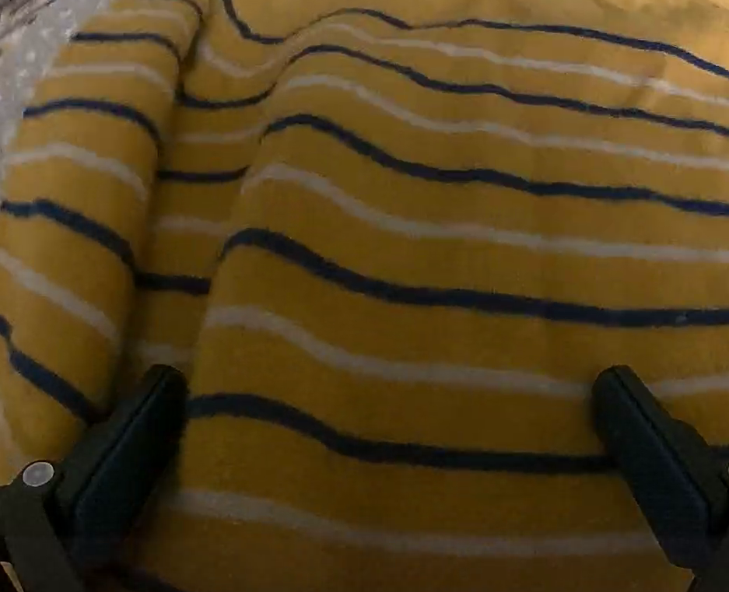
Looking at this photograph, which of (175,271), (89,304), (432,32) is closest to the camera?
(89,304)

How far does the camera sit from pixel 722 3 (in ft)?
0.570

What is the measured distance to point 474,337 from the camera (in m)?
0.109

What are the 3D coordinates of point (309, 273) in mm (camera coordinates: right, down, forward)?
(-13, -5, 111)

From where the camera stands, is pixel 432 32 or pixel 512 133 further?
pixel 432 32

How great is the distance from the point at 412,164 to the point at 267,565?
0.109m

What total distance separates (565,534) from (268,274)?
8.8cm

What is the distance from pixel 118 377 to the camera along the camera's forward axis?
0.369 feet

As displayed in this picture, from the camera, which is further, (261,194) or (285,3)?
(285,3)

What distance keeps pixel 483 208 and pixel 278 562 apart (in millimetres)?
101

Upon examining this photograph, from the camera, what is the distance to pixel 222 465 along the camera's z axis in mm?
88

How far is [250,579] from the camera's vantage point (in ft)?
0.260

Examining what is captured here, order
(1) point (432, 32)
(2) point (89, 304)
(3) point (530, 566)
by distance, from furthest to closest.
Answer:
(1) point (432, 32), (2) point (89, 304), (3) point (530, 566)

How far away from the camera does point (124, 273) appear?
118 mm

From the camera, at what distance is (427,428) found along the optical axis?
0.328 feet

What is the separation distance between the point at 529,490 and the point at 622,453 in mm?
21

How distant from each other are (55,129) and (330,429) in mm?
122

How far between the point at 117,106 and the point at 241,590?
139 mm

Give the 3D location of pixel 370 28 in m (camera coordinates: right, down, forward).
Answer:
(0.001, -0.107, 0.171)

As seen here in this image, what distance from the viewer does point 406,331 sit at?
0.110m

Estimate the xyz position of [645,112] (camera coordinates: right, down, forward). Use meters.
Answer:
(0.101, -0.063, 0.141)

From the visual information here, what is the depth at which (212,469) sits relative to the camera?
0.088 metres

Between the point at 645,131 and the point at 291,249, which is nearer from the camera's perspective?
the point at 291,249
